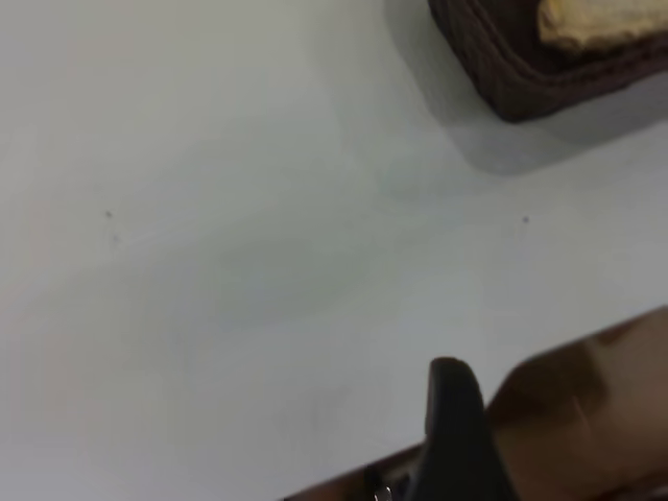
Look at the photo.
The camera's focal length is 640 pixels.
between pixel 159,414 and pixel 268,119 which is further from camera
pixel 268,119
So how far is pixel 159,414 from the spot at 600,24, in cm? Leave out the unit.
39.7
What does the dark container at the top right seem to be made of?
It seems to be made of a woven or textured brown material.
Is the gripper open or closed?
I can't tell, because only a dark, blurry part at the bottom edge is in view.
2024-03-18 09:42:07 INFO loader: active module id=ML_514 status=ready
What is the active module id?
ML_514
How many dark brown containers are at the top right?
There is one.
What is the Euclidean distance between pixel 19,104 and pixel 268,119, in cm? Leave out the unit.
19.7
